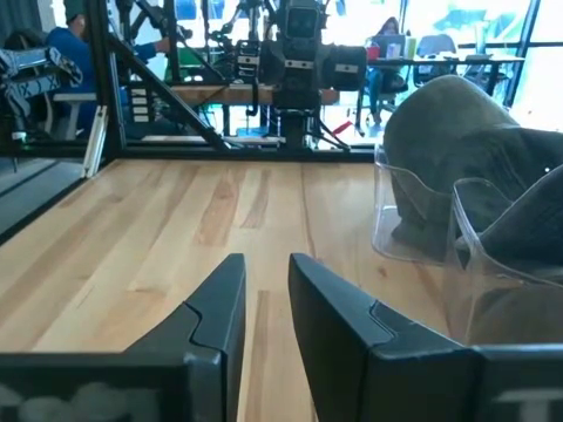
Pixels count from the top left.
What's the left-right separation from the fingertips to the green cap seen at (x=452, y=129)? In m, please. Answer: It's 0.227 metres right.
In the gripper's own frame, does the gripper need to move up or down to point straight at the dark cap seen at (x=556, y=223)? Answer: To aim directly at the dark cap seen at (x=556, y=223), the end effector must shift, in its own frame, down.
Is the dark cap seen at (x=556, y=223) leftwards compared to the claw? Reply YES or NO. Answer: NO
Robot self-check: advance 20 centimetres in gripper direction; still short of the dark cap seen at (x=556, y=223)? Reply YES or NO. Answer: NO
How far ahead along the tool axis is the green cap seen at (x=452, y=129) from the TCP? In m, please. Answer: The green cap seen at (x=452, y=129) is 0.332 metres ahead.
